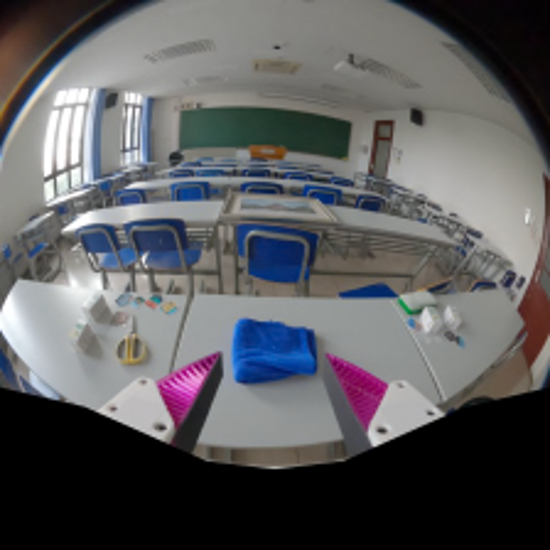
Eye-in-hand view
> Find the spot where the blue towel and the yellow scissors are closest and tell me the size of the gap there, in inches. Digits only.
8
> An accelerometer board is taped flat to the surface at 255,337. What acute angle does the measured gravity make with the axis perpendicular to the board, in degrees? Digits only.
20
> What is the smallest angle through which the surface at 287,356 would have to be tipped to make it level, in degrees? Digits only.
34
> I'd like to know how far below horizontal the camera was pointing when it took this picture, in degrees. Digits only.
35
